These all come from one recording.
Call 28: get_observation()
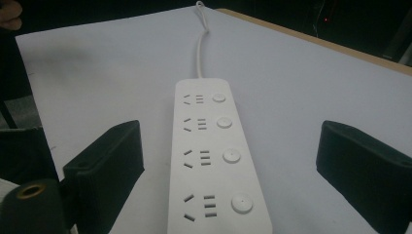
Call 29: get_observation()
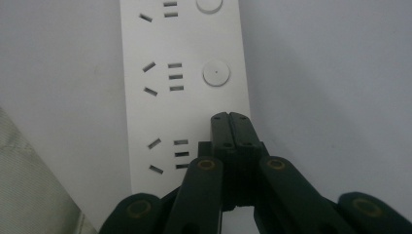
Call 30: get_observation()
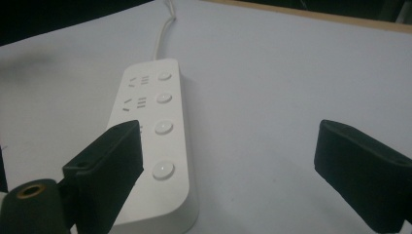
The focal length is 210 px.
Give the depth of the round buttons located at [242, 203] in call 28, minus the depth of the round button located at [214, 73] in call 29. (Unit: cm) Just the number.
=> 3.2
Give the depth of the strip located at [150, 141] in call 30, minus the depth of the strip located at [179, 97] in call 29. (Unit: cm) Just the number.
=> 5.0
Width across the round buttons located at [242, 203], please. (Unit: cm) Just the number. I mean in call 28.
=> 1.3
